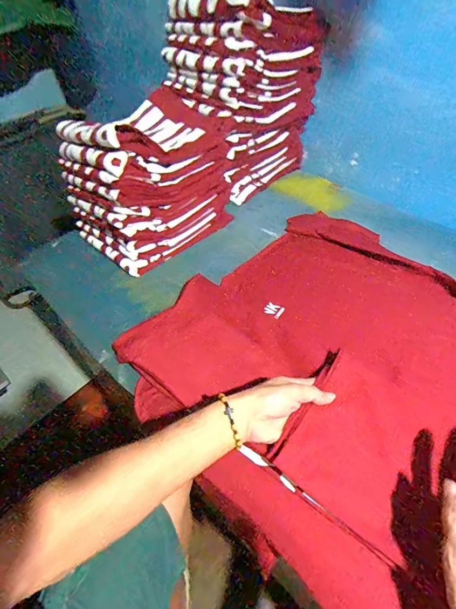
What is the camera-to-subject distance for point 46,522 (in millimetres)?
349

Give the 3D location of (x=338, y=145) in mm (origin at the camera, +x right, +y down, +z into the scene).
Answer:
(261, -375, 846)

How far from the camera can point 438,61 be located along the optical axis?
26.50 inches

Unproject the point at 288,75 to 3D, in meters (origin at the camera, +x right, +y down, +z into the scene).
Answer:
(0.123, -0.462, 0.725)

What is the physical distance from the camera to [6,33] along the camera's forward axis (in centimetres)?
106.9

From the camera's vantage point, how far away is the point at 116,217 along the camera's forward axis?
24.69 inches

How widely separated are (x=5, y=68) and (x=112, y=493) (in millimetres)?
1433

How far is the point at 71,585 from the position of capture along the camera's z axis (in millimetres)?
485

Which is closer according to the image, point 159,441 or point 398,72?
point 159,441

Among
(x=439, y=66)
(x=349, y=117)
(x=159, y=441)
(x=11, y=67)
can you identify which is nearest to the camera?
(x=159, y=441)

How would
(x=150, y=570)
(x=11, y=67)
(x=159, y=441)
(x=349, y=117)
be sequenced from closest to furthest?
(x=159, y=441)
(x=150, y=570)
(x=349, y=117)
(x=11, y=67)

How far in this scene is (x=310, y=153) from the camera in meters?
0.888

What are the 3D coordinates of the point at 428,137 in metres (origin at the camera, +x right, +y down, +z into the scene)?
(0.415, -0.345, 0.741)

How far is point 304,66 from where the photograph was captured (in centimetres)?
74.4

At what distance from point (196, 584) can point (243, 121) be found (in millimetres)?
1108

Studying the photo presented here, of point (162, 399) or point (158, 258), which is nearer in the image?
point (162, 399)

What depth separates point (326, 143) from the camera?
33.76 inches

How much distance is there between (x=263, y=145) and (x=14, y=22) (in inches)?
36.59

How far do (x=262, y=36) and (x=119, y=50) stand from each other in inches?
38.92

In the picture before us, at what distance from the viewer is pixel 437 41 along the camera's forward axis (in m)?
0.660

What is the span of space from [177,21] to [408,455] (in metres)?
0.818

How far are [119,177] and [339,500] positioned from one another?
0.552 m

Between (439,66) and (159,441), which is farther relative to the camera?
(439,66)
